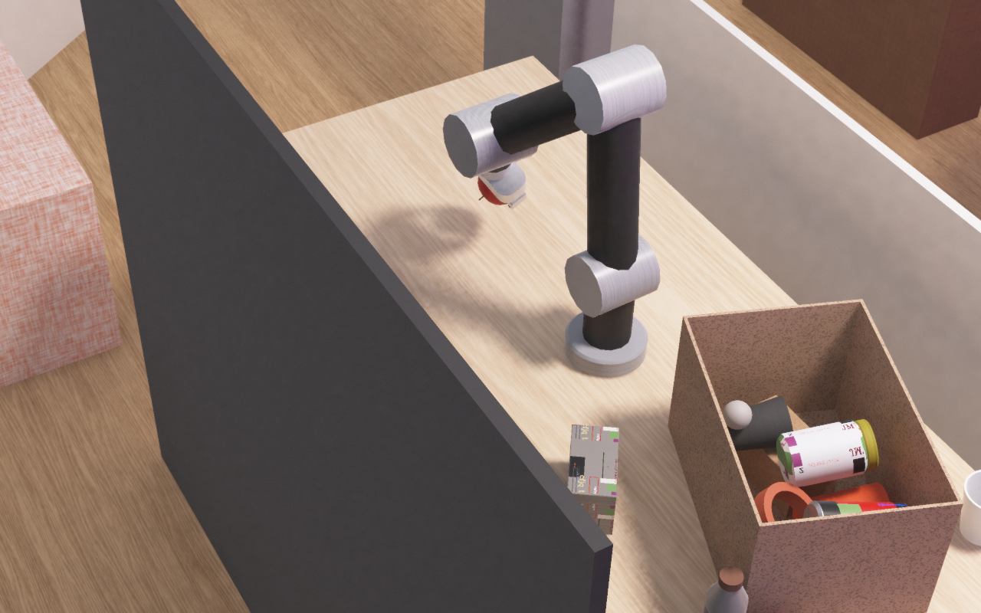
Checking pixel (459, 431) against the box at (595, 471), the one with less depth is pixel (459, 431).
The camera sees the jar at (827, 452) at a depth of 6.8 ft.
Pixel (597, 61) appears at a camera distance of 7.0 ft.
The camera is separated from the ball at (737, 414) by 7.0 ft.
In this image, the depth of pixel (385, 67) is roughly 14.0 ft.
